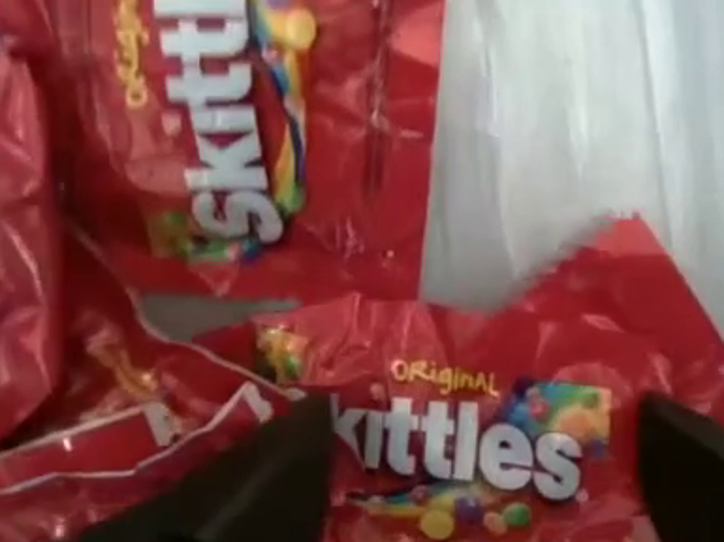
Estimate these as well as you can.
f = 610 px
If this image were displayed normally, would the red wrapper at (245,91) show up on the right or left half? Answer: Left.
Swinging the camera right or left would put the red wrapper closer to the centre of view. Which is it? Answer: Left.
